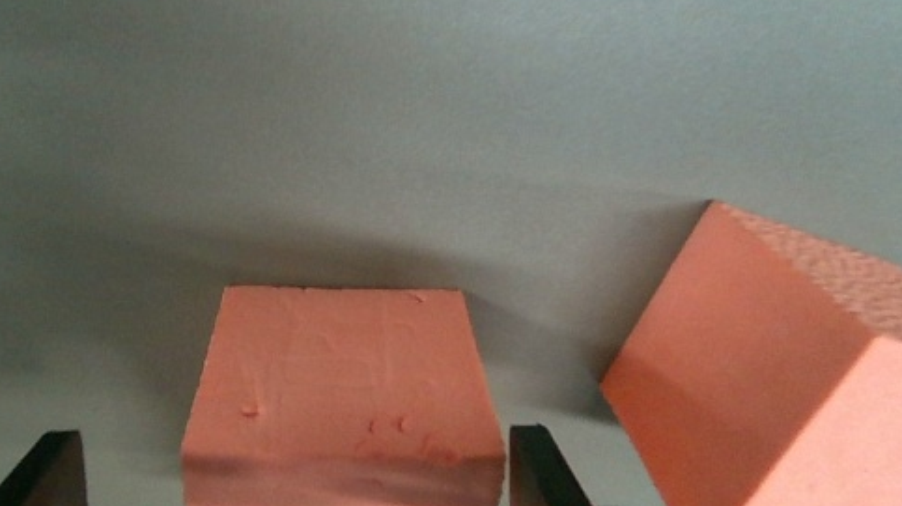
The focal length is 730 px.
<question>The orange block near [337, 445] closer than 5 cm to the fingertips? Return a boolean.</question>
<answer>true</answer>
